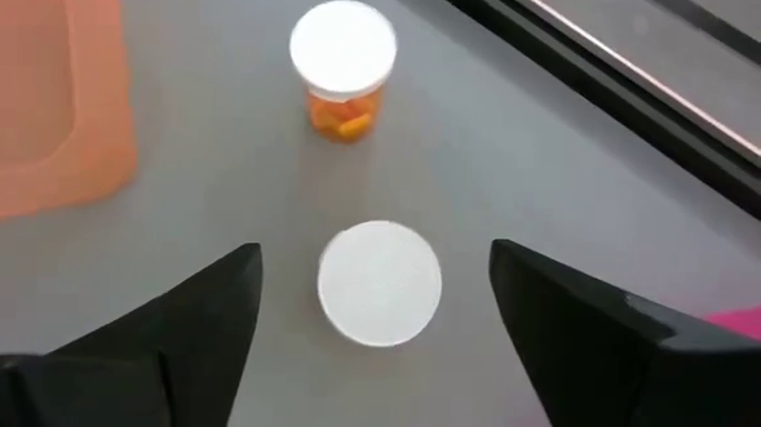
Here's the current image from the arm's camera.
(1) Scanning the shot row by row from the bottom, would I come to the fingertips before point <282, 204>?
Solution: Yes
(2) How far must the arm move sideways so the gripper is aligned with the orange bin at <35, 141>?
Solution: 17.4 cm left
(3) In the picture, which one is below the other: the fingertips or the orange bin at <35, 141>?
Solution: The fingertips
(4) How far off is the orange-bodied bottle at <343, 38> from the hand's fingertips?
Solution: Roughly 10.1 cm
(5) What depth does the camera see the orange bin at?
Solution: Roughly 21.8 cm
